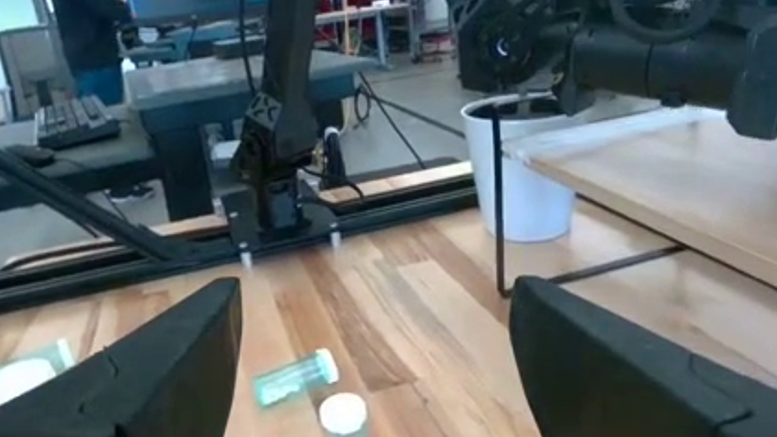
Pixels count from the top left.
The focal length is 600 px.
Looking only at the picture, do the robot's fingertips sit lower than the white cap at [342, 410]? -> No.
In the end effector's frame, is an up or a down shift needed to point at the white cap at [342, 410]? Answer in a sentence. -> To aim directly at the white cap at [342, 410], the end effector must shift, in its own frame, down.
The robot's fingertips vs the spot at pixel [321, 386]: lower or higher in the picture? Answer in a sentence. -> In the picture, the robot's fingertips appear higher than the spot at pixel [321, 386].
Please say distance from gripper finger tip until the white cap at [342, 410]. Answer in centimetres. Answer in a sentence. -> The white cap at [342, 410] lies roughly 25.7 cm from the fingertips.
